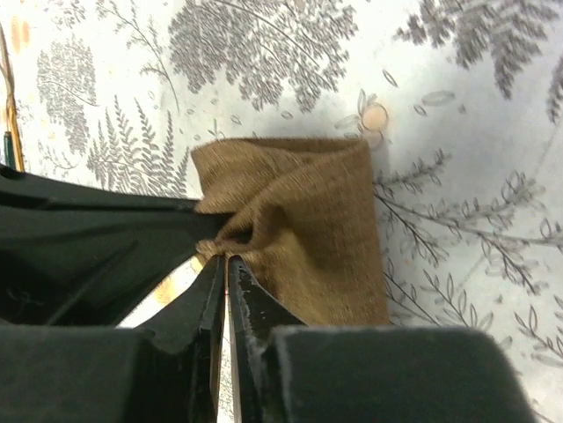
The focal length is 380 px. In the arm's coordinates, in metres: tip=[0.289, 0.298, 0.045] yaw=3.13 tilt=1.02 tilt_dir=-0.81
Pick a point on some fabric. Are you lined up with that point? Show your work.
Fabric: at (293, 184)
Going straight down, the gripper lands at: (294, 241)
Offset right in the image: about 0.022 m
Offset up in the image: about 0.032 m
Image right, in the arm's axes = (cos(yaw), sin(yaw)) = (cos(3.13), sin(3.13)) = (-1.000, 0.012)
Image up, in the arm's axes = (-sin(yaw), cos(yaw)) = (-0.012, -1.000)
Move = offset right * image right + offset up * image up = 0.022 * (-1.000, 0.012) + 0.032 * (-0.012, -1.000) = (-0.022, -0.032) m
Goal = tip + move = (0.289, 0.298) + (-0.022, -0.032) = (0.267, 0.266) m
Length of the move = sqrt((-0.022)^2 + (-0.032)^2) = 0.039 m
Lined up (within 0.02 m)? 0.039 >= 0.02, so no
